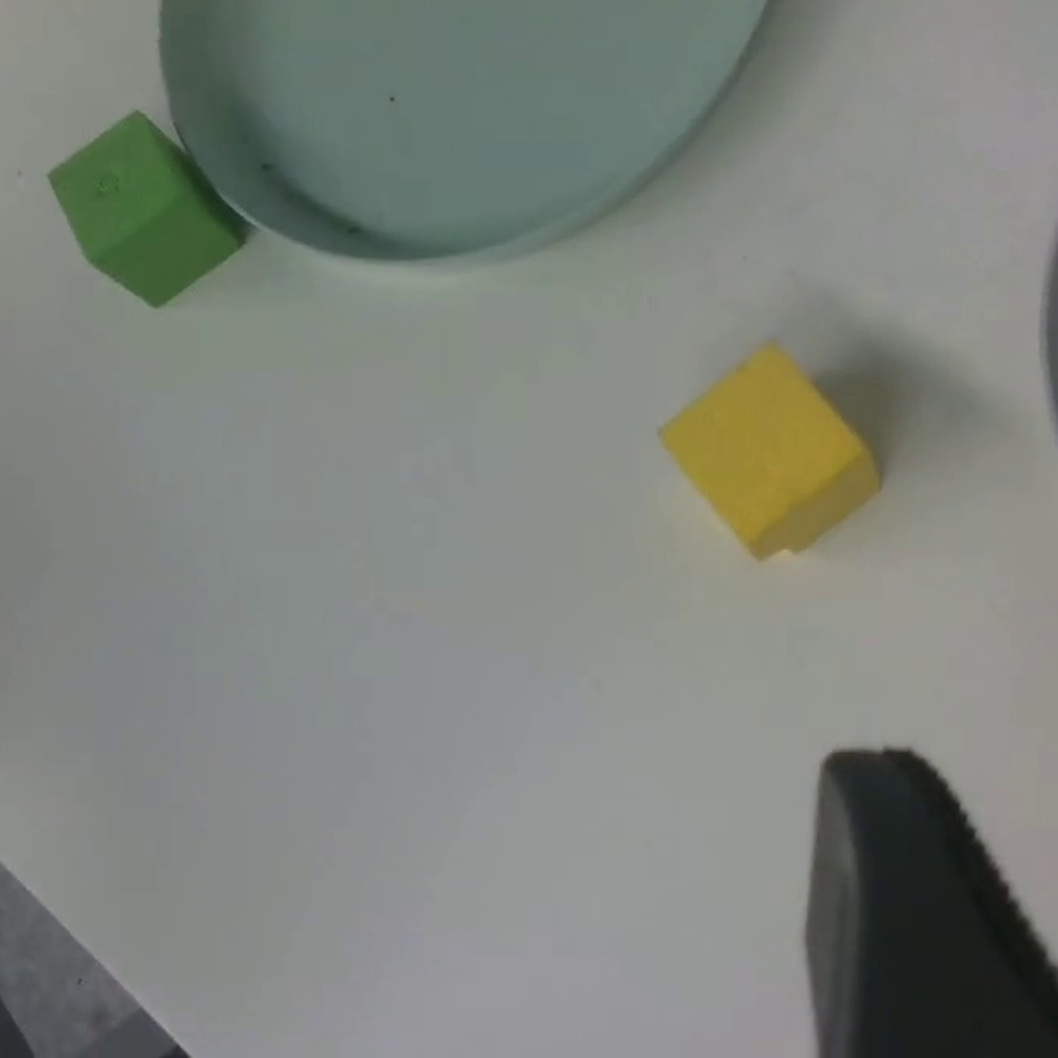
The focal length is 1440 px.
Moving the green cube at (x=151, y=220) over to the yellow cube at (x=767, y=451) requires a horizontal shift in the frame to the right.
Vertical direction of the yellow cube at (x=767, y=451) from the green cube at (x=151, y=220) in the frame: down
